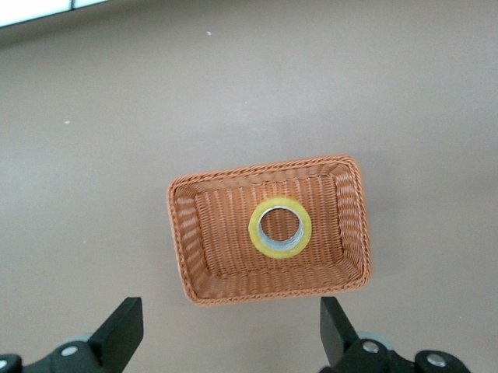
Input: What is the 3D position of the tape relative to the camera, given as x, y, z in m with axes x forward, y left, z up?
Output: (0.559, -0.045, -0.110)
